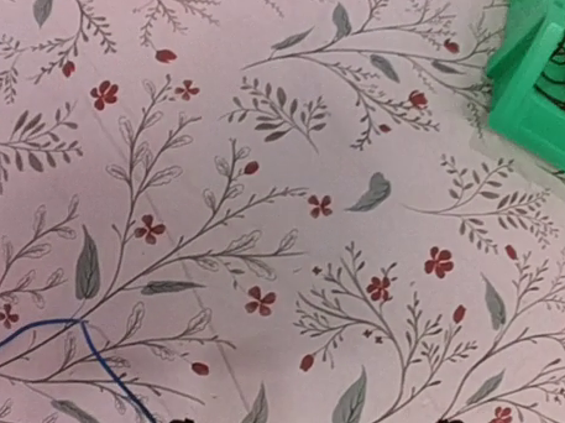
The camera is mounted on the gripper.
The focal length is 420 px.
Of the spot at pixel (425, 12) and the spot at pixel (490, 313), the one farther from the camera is the spot at pixel (425, 12).
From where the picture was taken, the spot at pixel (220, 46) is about 22 centimetres away.
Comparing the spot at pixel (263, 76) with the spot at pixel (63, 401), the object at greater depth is the spot at pixel (263, 76).
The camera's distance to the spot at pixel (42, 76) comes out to 21 centimetres.
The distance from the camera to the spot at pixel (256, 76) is 22 centimetres.
